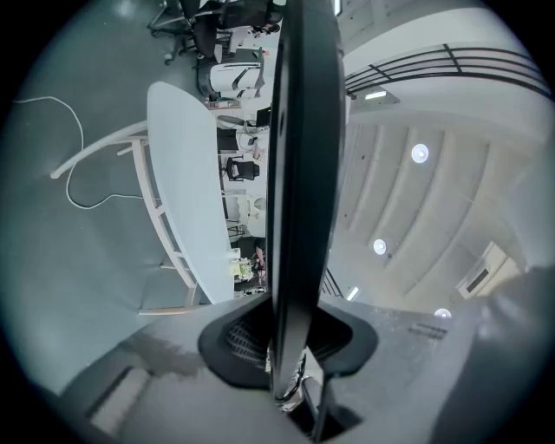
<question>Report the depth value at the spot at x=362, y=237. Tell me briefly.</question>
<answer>The spot at x=362, y=237 lies at roughly 5.66 m from the camera.</answer>
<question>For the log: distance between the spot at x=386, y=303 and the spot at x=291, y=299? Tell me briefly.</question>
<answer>The straight-line distance between the spot at x=386, y=303 and the spot at x=291, y=299 is 6.91 m.</answer>
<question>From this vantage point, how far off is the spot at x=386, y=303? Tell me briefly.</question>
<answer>In this image, the depth of the spot at x=386, y=303 is roughly 4.15 m.</answer>
